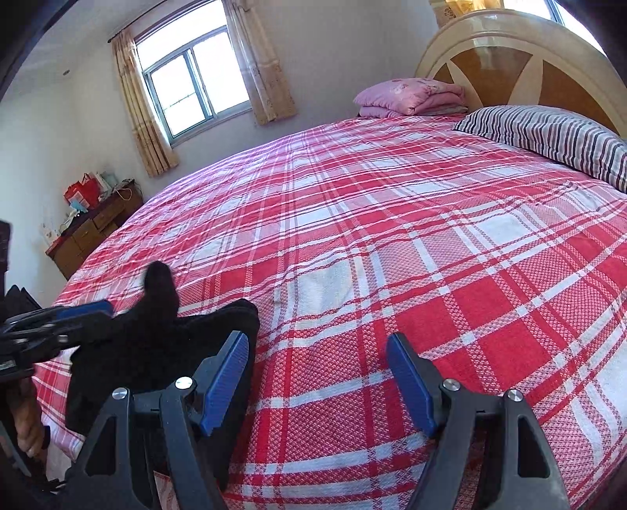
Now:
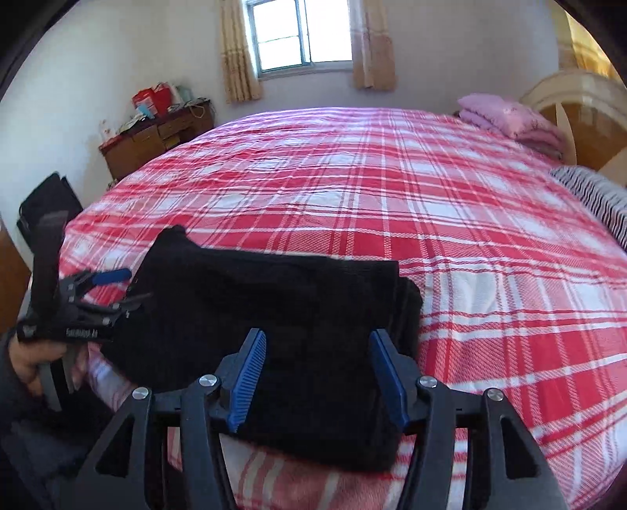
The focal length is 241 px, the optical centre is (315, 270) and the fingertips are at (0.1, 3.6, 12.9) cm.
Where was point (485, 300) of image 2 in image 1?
[338, 292]
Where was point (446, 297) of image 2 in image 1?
[292, 305]
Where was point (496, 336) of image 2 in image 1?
[348, 329]
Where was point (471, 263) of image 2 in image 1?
[323, 259]
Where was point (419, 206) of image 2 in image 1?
[290, 223]
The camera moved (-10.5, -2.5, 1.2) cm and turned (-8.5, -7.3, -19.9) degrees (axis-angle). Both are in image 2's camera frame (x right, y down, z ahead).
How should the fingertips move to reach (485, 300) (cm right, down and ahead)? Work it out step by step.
Match in image 1: (338, 292)
Lens distortion: too large to triangulate
Depth ≈ 16.2 cm
Right of the camera ≈ 14.1 cm
Down from the camera ≈ 2.5 cm
Offset = (right, down, depth) - fingertips = (14.1, 2.5, 16.2) - (0.1, 3.6, 12.9) = (14.0, -1.1, 3.3) cm
Would the fingertips close on that exact spot? no
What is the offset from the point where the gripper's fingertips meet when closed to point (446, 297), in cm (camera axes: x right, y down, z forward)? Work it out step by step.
Match in image 1: (292, 305)
Lens distortion: too large to triangulate
Depth ≈ 17.5 cm
Right of the camera ≈ 10.7 cm
Down from the camera ≈ 2.2 cm
Offset = (right, down, depth) - fingertips = (10.7, 2.2, 17.5) - (0.1, 3.6, 12.9) = (10.6, -1.4, 4.6) cm
Would the fingertips close on that exact spot? no
